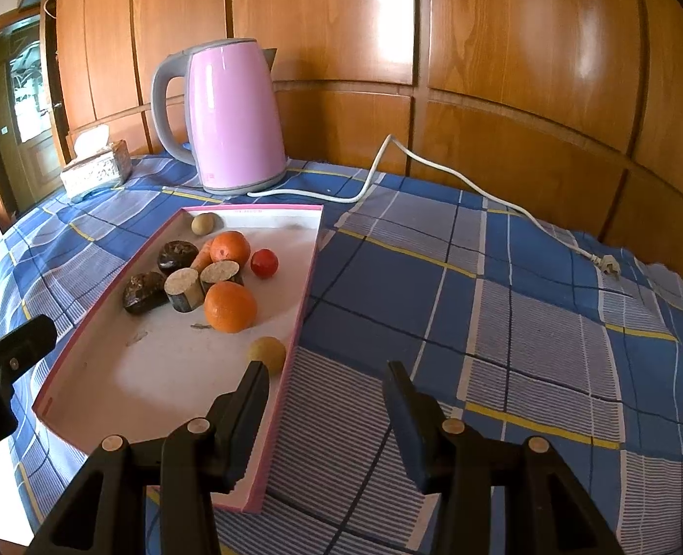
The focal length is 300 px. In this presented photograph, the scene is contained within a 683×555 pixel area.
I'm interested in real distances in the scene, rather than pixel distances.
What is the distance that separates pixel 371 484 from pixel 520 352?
16.9 cm

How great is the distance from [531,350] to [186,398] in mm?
280

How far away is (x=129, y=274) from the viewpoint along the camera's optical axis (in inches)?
9.68

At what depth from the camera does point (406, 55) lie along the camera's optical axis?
37.4 centimetres

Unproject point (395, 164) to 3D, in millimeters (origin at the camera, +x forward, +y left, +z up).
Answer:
(497, -97, 198)

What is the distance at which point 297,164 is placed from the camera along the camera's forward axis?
19.87 inches

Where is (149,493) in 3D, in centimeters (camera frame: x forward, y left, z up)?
(11.8, 11.4, -13.0)

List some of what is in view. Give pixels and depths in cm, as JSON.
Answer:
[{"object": "small red fruit", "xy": [264, 263], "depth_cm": 26.1}, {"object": "pink electric kettle", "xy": [229, 117], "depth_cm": 35.3}, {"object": "pink-rimmed tray", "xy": [305, 289], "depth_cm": 21.9}]

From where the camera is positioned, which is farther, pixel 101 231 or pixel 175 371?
pixel 101 231

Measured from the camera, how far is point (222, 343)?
21.2 centimetres

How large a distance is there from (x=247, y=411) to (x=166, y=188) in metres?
0.505

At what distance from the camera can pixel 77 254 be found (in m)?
0.321

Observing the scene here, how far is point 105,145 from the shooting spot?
508 mm

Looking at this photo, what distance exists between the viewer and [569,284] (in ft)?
0.949

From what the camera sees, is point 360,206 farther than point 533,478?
Yes

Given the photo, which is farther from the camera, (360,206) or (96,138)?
(96,138)

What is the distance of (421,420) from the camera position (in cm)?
7.8

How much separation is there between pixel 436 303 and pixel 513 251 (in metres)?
0.162
